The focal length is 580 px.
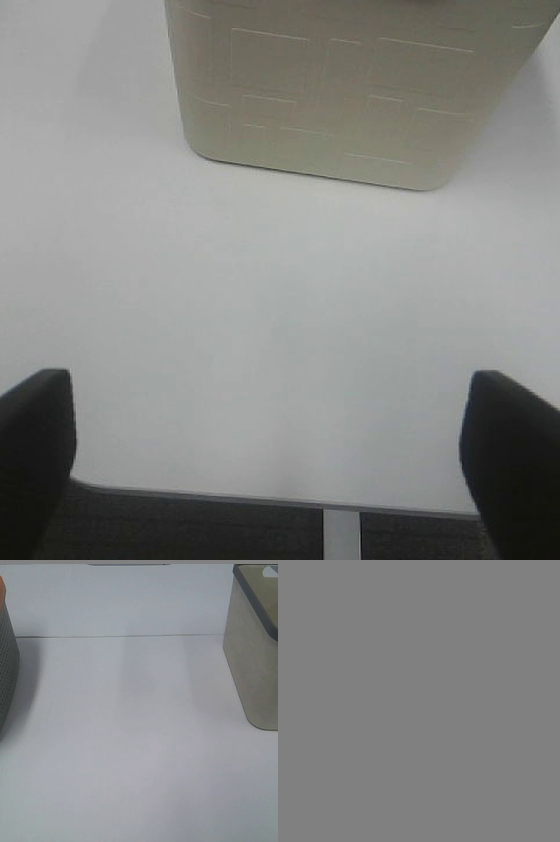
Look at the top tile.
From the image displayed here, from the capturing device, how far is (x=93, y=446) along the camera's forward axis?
342 millimetres

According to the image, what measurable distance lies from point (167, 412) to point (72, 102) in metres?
0.277

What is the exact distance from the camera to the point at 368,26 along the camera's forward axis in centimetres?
32.6

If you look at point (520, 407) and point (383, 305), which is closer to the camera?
point (520, 407)

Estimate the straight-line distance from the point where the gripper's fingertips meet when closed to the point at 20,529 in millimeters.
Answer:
49

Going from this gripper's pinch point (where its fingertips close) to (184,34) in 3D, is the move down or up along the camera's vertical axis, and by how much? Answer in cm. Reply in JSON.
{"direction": "up", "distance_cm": 17.5}

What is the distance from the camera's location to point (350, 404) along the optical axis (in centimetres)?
36.9

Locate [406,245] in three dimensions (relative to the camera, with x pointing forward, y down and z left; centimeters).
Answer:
(43.6, -2.6, -9.4)

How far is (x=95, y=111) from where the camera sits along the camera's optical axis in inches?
18.68

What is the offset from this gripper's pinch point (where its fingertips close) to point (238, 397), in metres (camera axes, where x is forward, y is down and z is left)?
(0.243, 0.046, 0.024)

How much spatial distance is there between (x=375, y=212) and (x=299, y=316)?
11.1cm

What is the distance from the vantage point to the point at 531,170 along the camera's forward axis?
488 mm

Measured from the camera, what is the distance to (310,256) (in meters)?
0.423

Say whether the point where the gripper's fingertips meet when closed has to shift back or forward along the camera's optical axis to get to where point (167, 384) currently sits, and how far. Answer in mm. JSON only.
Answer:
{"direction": "forward", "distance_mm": 243}

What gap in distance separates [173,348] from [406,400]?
5.99 inches

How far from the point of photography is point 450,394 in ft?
1.243

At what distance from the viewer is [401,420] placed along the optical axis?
367mm

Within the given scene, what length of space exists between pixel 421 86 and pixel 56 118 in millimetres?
288

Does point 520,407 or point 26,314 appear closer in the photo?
point 520,407

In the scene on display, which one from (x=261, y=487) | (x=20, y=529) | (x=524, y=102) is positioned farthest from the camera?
(x=524, y=102)

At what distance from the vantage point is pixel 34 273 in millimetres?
394

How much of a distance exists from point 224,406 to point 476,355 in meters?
0.171

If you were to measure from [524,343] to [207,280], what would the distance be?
0.220 meters

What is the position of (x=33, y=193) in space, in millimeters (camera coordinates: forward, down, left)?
(427, -64, 182)

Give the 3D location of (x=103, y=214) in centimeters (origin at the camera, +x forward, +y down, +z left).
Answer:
(42.4, -4.8, 12.9)

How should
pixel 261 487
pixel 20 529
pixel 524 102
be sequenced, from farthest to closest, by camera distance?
pixel 524 102, pixel 261 487, pixel 20 529
